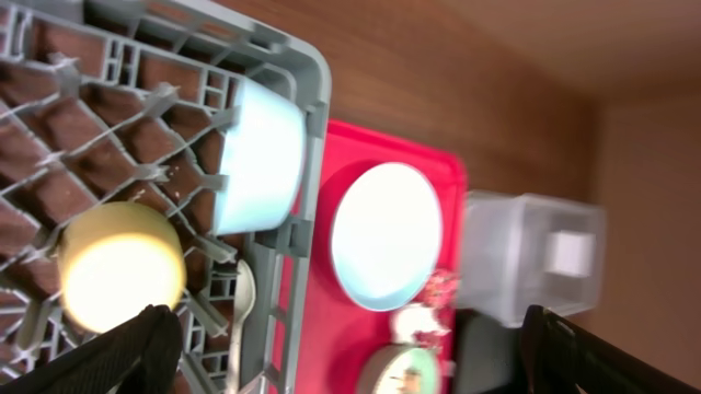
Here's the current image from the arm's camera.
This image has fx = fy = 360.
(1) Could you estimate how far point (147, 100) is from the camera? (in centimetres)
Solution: It's roughly 28.5 centimetres from the lens.
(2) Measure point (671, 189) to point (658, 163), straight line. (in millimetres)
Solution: About 64 millimetres.
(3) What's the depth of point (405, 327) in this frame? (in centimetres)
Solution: About 45.6 centimetres.
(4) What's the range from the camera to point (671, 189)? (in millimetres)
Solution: Roughly 775 millimetres from the viewpoint.
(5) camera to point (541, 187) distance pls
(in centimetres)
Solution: That's 69.4 centimetres.
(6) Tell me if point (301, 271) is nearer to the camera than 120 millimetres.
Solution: Nope
